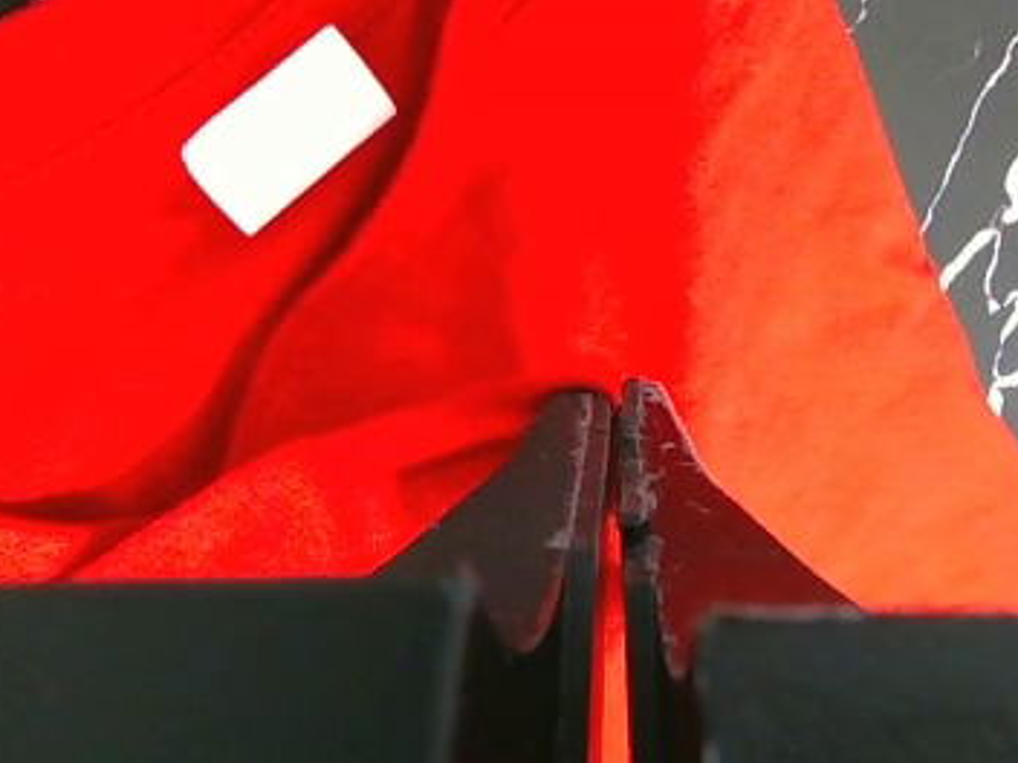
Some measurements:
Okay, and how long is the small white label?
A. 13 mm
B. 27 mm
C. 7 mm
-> B.
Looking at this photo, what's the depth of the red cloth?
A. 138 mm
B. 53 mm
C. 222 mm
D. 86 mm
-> A.
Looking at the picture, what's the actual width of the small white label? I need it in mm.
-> 15 mm
